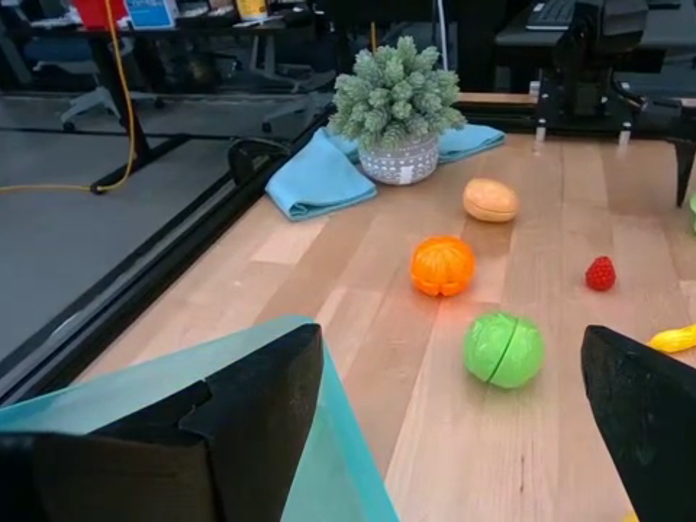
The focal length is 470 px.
would the green ball at pixel [503, 342] be more than 120 mm across -> No.
the depth at the green ball at pixel [503, 342], in mm? -> 287 mm.
